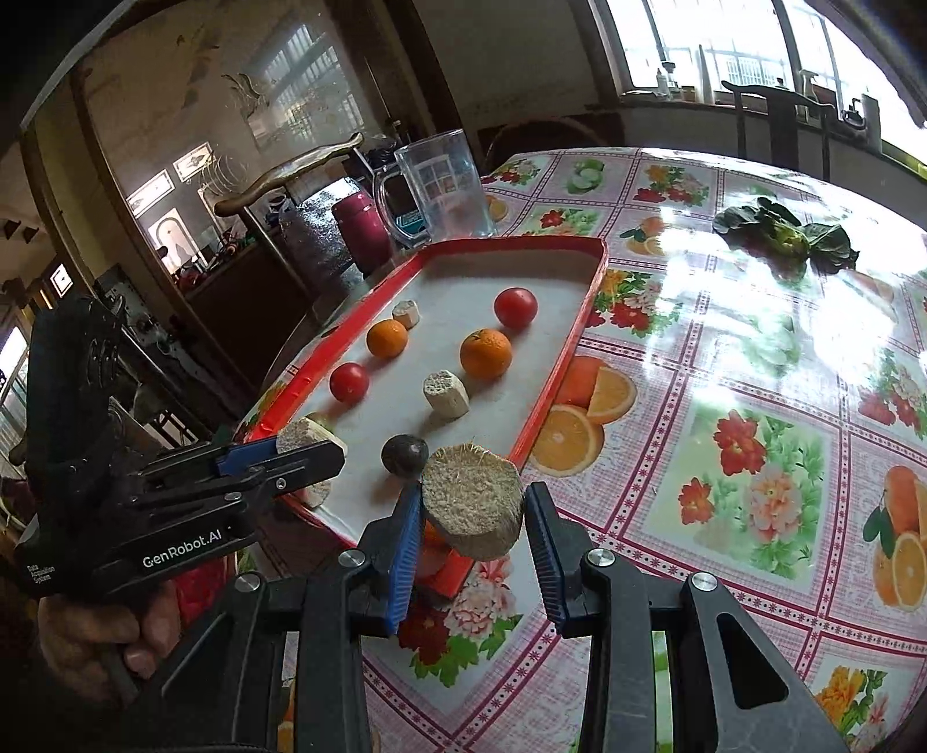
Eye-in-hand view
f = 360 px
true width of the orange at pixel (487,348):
35 millimeters.
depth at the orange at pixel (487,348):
226 millimeters.
